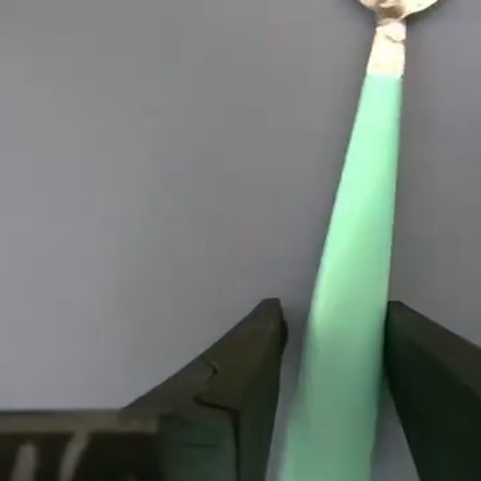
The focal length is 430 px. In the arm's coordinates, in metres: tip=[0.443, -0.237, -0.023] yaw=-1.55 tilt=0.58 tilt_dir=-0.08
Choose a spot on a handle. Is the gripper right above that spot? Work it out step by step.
Handle: pixel (345, 333)
Spot straight below the gripper: (332, 320)
Error right in the picture ≈ -0.001 m
Error up in the picture ≈ -0.004 m
Picture right, in the arm's axes = (cos(yaw), sin(yaw)) = (cos(-1.55), sin(-1.55)) = (0.021, -1.000)
Picture up, in the arm's axes = (-sin(yaw), cos(yaw)) = (1.000, 0.021)
Move = error right × picture right + error up × picture up = -0.001 × (0.021, -1.000) + (-0.004) × (1.000, 0.021) = (-0.004, 0.001) m
New position = tip + move = (0.443, -0.237) + (-0.004, 0.001) = (0.439, -0.236) m
Distance to move = √((-0.004)² + 0.001²) = 0.004 m
Lined up (within 0.02 m)? 0.004 < 0.02, so yes
